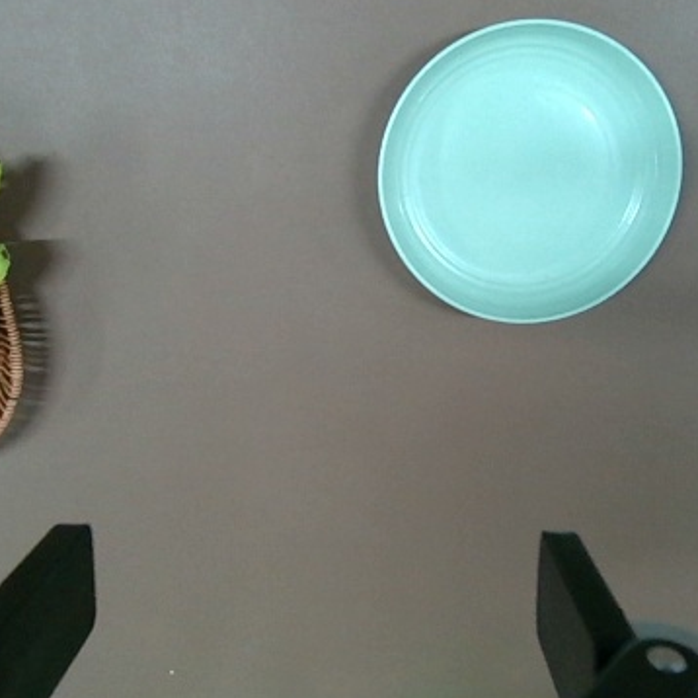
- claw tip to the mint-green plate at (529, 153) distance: 39.7 centimeters
